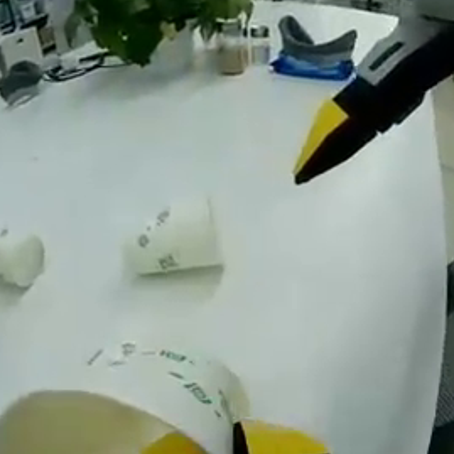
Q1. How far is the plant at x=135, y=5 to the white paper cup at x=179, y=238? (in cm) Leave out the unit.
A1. 51.8

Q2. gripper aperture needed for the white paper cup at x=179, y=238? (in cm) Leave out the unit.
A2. 5.5

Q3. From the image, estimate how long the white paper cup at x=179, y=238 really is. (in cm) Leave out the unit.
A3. 8.0

